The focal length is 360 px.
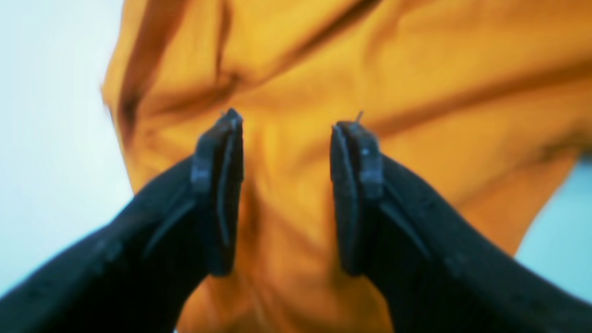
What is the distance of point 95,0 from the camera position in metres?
0.19

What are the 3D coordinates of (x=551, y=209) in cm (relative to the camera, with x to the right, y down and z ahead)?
(13.4, 2.2, 18.7)

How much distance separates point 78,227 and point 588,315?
19.5cm

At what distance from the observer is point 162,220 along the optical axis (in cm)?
7.3

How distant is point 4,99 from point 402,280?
0.690ft

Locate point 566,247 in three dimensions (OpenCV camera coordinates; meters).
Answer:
(0.143, 0.043, 0.189)

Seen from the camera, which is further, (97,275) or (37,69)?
(37,69)

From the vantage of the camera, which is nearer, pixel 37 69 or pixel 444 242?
pixel 444 242

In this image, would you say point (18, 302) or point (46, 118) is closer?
point (18, 302)

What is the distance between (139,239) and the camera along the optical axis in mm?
68

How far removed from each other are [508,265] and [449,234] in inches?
0.42

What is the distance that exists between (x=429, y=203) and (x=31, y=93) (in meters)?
0.20

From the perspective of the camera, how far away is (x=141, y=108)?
176 millimetres

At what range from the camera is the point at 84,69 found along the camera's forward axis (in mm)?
184

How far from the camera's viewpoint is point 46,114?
18.0cm

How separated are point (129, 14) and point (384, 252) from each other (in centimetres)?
17.2

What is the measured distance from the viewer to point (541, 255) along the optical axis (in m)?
0.19

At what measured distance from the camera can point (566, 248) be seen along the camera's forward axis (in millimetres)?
189

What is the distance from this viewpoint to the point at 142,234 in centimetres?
6.9

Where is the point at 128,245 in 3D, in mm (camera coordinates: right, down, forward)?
(-31, 15, 65)
